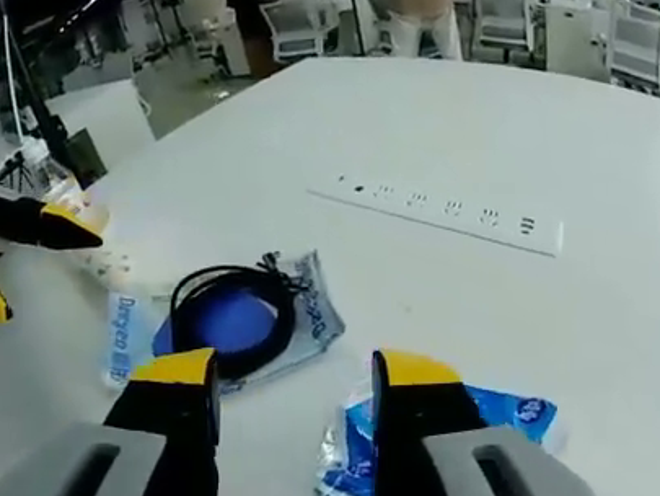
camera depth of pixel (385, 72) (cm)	74
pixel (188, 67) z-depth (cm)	384
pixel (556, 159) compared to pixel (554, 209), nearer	pixel (554, 209)
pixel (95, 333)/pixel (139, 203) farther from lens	pixel (139, 203)
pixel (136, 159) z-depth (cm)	61
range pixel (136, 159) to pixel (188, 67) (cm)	418
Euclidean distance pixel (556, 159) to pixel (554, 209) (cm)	11
